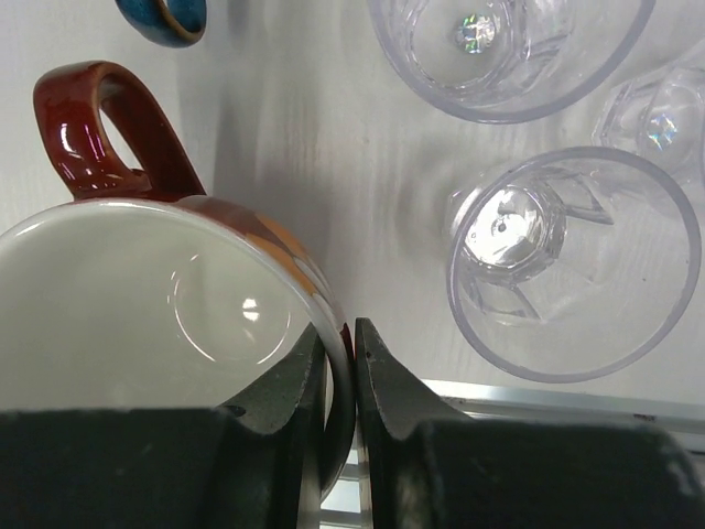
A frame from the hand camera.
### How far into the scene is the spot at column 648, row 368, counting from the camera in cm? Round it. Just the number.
19

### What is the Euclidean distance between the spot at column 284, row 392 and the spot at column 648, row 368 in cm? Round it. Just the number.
18

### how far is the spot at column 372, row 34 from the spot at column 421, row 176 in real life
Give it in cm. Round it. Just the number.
6

